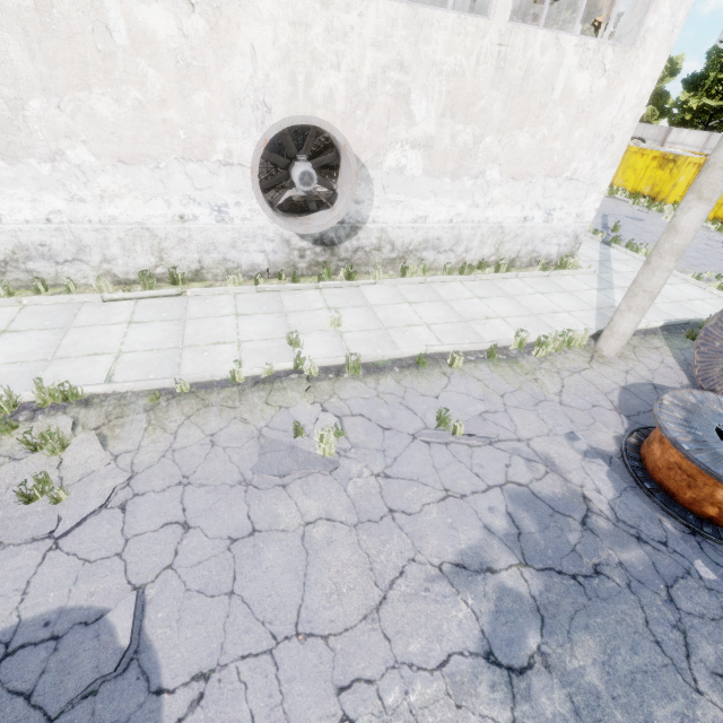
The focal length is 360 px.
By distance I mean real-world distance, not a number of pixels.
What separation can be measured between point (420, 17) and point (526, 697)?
10274 millimetres

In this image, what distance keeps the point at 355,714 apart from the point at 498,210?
10.7 metres

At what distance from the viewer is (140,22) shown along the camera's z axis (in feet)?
19.4

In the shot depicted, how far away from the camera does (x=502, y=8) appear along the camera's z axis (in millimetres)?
7242

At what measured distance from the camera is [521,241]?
10.8m

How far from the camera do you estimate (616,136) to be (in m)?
9.69

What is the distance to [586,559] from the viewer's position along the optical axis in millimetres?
4191

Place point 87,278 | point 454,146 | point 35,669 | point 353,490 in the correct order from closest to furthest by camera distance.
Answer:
point 35,669 < point 353,490 < point 87,278 < point 454,146

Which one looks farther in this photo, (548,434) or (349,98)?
(349,98)

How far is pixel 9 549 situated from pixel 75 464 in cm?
104

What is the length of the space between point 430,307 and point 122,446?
6707 mm

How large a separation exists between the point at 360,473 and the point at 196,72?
7469 mm

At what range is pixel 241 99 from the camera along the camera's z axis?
6.88m

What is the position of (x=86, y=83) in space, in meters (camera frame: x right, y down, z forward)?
(-4.67, -4.72, 6.13)

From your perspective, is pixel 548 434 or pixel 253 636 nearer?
pixel 253 636

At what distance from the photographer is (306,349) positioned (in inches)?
271

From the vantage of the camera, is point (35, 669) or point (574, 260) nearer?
point (35, 669)

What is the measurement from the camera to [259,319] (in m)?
7.64

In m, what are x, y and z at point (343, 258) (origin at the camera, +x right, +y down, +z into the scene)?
(-0.46, -2.71, 9.46)

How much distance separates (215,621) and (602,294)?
1167 centimetres

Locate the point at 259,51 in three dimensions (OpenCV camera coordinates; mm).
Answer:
(-1850, -5613, 6543)

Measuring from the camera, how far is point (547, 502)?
187 inches

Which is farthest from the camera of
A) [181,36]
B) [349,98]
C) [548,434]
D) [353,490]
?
[349,98]
